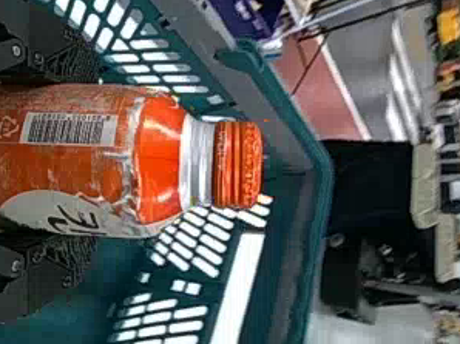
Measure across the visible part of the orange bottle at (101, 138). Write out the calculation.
Actual size: about 6.3 cm
Opposite edges: (99, 234), (103, 85)
Apparent size = sqrt((103 - 99)^2 + (234 - 85)^2) = 149 px
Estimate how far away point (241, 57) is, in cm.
25.3
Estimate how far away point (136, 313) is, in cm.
37.9
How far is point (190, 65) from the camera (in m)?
0.27
